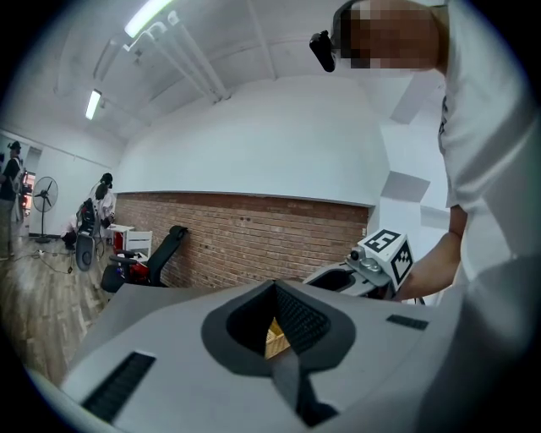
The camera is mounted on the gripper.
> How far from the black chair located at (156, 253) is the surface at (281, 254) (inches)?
57.8 in.
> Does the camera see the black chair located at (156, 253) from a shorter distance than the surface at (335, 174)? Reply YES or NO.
NO.
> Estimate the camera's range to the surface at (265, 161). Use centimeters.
109.3 cm.
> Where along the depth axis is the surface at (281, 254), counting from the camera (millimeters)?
1125 mm.
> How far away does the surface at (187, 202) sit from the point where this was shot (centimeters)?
144.4 cm.
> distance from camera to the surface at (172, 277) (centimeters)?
142.7 cm.
